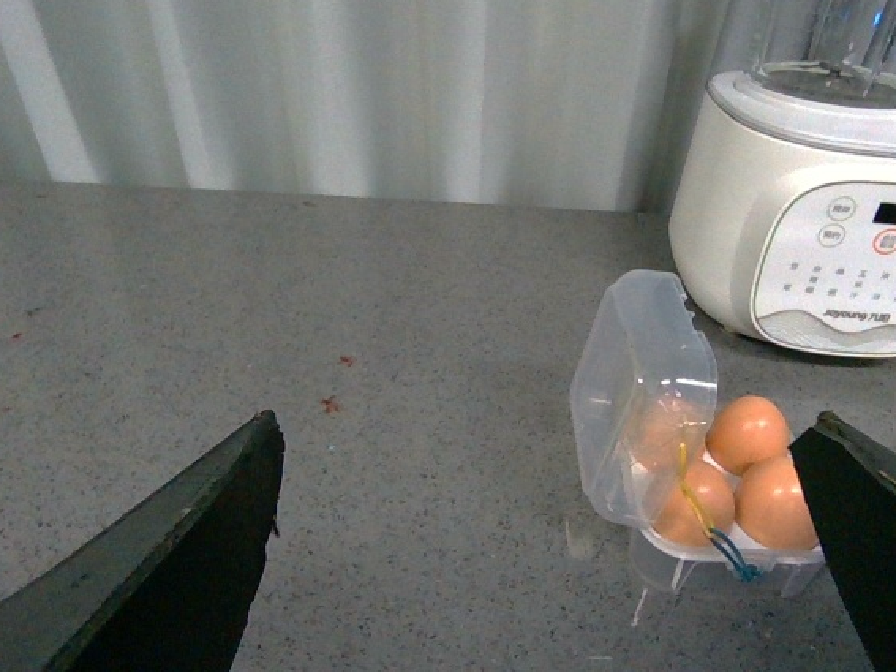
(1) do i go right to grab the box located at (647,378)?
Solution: Yep.
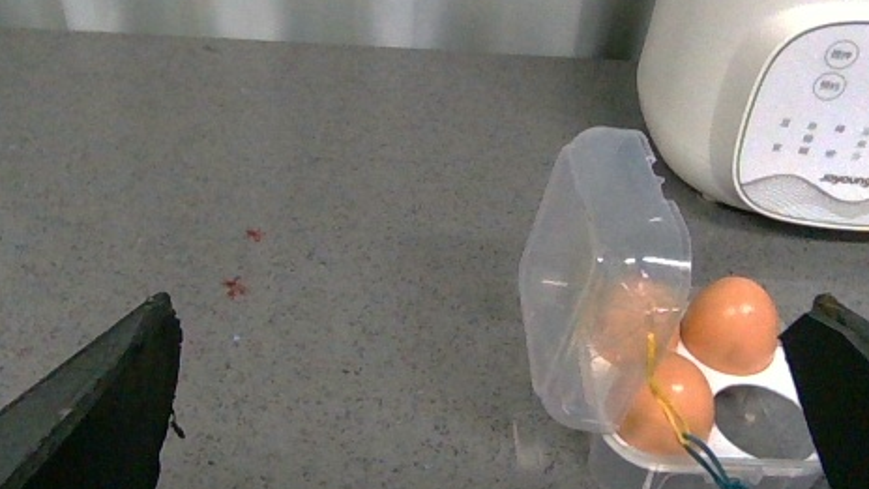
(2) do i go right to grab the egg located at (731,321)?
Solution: Yep.
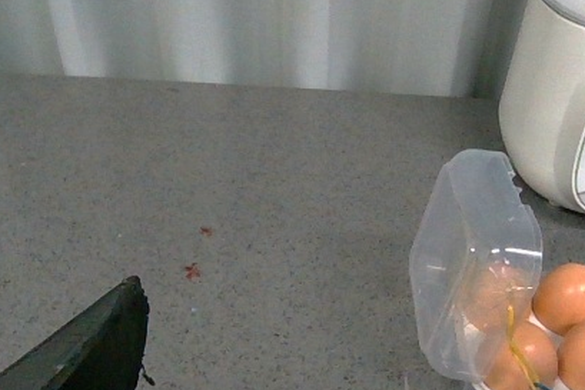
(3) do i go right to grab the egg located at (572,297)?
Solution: Yep.
